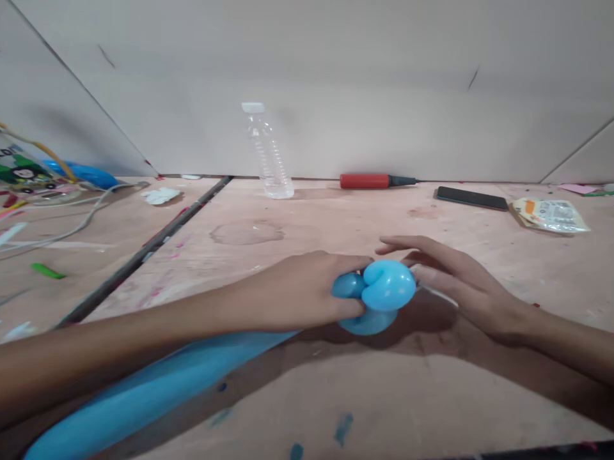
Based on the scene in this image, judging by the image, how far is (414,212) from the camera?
41.0 centimetres

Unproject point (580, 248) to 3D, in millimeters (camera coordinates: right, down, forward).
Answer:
(509, 48, 284)

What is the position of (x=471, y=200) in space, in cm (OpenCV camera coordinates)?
(40.3, -9.9, 43.5)

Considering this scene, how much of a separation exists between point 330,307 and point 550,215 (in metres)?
0.560

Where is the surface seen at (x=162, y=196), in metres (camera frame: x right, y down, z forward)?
(-0.293, -0.096, 0.517)

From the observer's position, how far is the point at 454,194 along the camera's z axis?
0.460 metres

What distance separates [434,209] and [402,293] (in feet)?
1.150

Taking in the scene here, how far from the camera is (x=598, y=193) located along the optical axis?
0.421 m

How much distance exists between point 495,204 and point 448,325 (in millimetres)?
423

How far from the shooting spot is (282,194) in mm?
488

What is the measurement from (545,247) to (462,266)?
12.57 inches

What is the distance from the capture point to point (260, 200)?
49.2cm

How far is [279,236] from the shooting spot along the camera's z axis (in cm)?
37.7

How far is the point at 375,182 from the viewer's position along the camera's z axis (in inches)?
19.16

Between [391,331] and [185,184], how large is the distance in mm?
605

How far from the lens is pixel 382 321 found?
7.42 inches

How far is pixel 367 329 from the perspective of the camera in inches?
7.69

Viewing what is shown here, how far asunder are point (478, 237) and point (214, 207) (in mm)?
534
